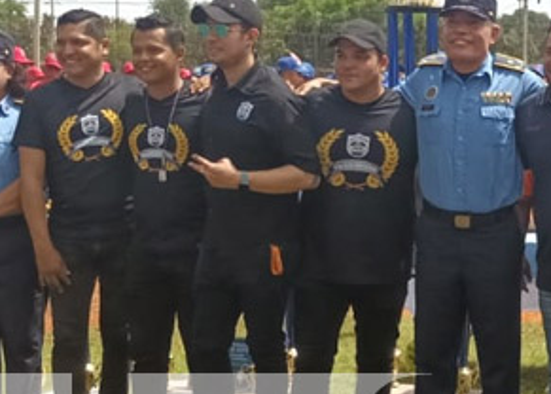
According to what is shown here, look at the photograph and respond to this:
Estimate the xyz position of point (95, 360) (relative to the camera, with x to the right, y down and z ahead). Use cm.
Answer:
(-134, 123, 1024)

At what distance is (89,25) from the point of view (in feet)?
23.9

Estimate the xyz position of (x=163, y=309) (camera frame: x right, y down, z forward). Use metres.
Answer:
(-0.59, 0.60, 7.22)

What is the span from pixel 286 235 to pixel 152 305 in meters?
0.90

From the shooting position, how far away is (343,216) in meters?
6.72

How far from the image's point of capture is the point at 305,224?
6.91 metres

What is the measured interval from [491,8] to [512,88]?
1.40 ft

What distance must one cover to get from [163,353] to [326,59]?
3747 centimetres

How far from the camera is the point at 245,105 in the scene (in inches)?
265

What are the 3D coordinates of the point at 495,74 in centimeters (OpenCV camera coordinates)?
(109, -61, 667)

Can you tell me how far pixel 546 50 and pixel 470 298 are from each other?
4.19 ft

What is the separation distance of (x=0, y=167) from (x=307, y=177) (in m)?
1.84

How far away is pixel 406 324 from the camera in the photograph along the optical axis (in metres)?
11.5

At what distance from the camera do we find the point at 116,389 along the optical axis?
7544mm

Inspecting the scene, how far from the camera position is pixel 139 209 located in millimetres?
7080

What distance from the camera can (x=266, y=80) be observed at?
22.3 ft

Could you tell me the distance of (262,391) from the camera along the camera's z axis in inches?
269

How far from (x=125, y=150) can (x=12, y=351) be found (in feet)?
4.28
